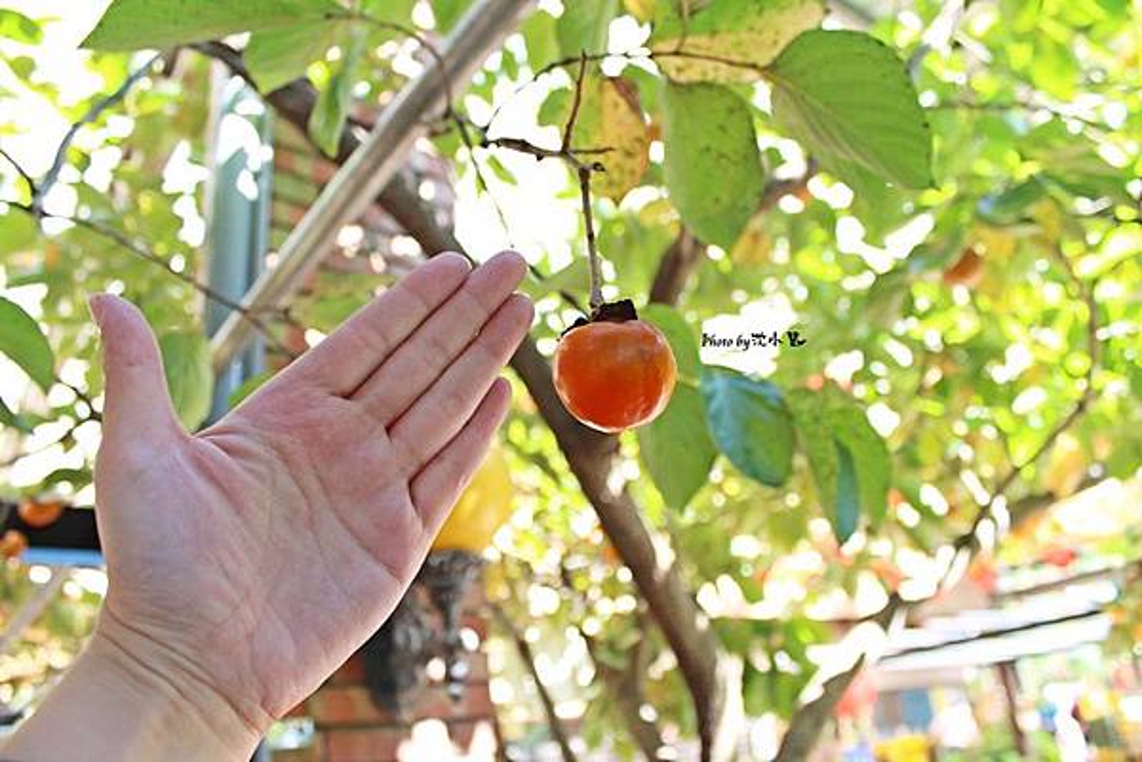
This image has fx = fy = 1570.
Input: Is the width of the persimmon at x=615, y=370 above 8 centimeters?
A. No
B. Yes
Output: A
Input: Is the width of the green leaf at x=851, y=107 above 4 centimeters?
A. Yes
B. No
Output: A
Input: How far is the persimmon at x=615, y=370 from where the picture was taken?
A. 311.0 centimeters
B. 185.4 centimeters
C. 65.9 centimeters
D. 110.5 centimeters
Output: C
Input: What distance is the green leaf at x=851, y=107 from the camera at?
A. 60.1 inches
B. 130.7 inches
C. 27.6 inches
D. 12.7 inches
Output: C
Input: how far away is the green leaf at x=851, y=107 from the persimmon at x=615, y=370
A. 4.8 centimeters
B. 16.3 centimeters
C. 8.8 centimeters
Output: B
